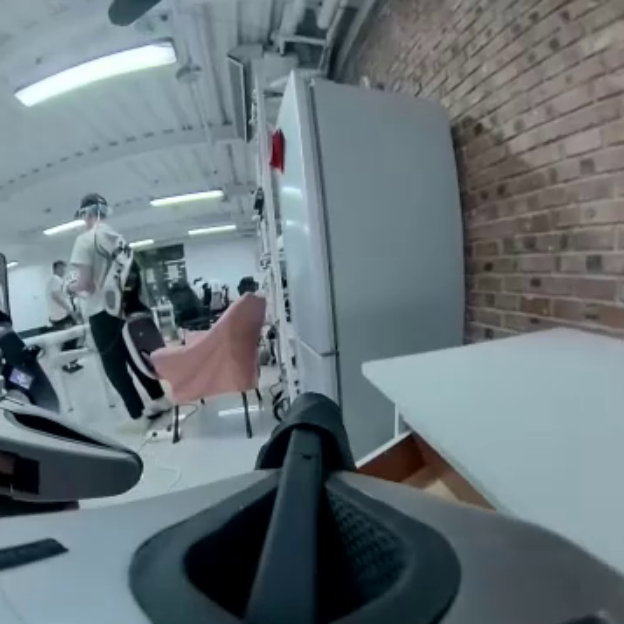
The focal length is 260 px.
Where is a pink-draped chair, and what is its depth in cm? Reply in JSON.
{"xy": [212, 350], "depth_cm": 144.2}
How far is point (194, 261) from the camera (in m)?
3.823
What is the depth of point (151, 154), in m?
2.537
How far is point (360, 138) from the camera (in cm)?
65.7
